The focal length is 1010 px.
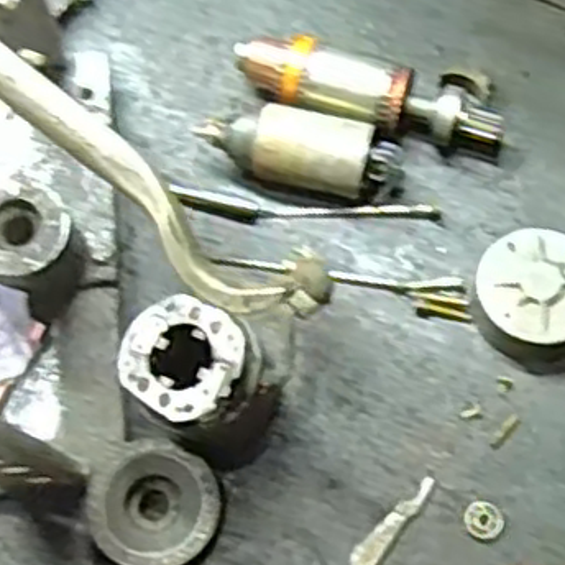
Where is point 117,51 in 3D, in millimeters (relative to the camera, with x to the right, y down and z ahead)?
(-125, -175, 775)

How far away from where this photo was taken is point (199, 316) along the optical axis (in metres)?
0.58

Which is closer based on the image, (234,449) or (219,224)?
(234,449)

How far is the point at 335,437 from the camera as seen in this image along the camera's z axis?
0.66 meters

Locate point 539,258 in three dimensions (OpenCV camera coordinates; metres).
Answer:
(0.166, -0.015, 0.648)

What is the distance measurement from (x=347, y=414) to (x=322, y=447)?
0.088 ft

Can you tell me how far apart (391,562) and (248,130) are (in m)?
0.30

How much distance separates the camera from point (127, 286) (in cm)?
69.5

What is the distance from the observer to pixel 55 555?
0.65 m

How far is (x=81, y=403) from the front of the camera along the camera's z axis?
0.65 metres

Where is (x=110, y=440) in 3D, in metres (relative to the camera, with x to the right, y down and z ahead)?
(-0.110, 0.102, 0.656)

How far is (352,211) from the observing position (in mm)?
708

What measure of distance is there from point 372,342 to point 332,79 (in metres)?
0.18

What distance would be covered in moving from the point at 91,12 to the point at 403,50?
9.55 inches

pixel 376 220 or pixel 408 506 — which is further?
pixel 376 220

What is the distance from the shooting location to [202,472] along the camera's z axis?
0.64 meters

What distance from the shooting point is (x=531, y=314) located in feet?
2.07

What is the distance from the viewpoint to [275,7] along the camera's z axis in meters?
0.78

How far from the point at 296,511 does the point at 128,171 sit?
0.38 meters

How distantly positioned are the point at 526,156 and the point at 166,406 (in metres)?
0.33
